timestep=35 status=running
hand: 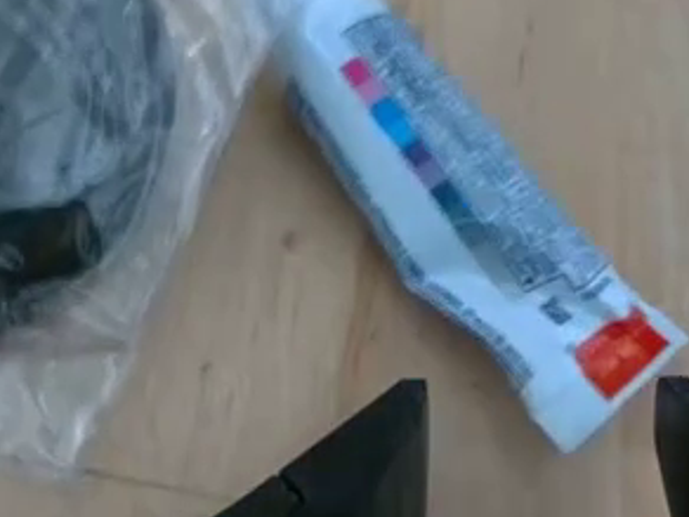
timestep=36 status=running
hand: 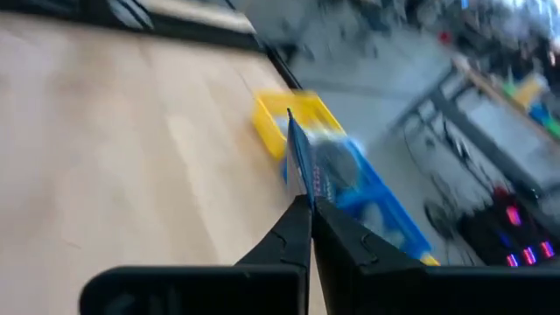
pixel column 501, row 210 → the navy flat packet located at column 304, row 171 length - 2.503 m
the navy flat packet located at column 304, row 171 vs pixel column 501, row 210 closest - the navy flat packet located at column 304, row 171
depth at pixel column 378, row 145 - 2.518 m
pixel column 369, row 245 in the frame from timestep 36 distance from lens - 0.066 m
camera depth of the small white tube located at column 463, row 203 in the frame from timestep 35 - 0.121 m
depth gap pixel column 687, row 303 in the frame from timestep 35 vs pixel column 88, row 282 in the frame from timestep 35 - 0.029 m
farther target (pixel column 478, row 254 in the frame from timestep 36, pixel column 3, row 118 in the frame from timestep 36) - pixel column 478, row 254 in the frame from timestep 36
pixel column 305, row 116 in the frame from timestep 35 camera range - 0.130 m
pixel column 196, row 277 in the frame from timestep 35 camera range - 0.123 m
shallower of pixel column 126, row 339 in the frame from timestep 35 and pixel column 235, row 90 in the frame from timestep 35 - pixel column 126, row 339 in the frame from timestep 35
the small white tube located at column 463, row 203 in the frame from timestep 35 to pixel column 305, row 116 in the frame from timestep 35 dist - 0.030 m
